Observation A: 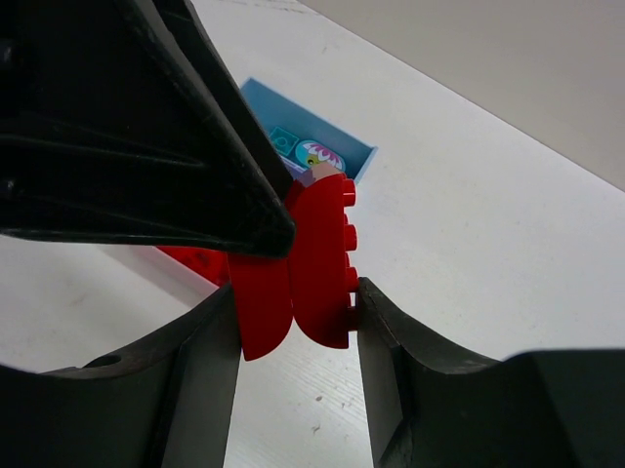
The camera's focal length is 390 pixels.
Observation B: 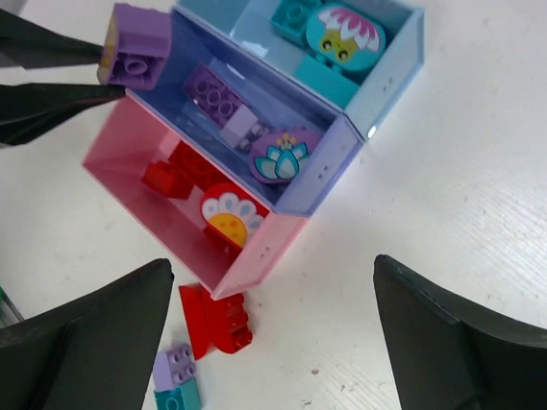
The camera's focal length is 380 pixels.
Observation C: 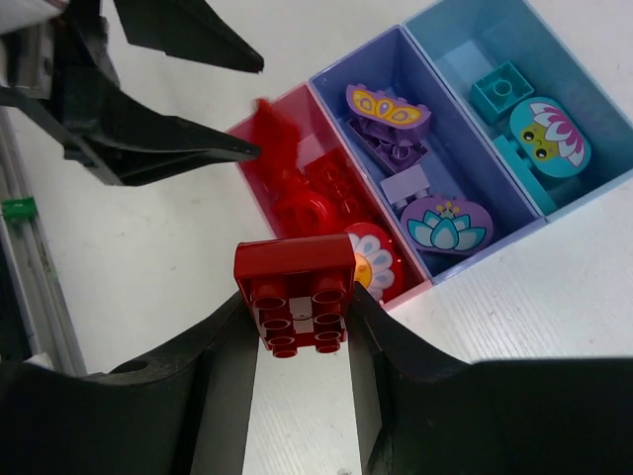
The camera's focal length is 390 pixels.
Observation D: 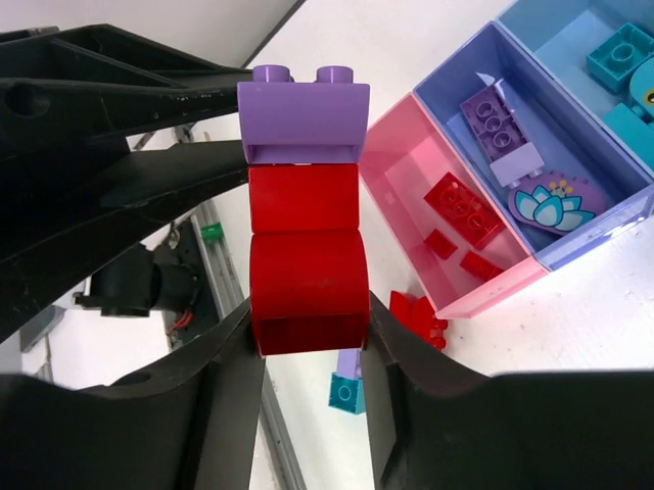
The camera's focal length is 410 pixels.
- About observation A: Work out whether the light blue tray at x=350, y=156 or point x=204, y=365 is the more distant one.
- the light blue tray at x=350, y=156
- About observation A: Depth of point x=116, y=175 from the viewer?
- about 9.8 centimetres
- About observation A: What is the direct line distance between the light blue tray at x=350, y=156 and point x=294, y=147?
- about 6.8 centimetres
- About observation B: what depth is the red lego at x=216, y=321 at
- about 30.5 centimetres
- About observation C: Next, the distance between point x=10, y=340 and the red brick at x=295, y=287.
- about 38.9 centimetres
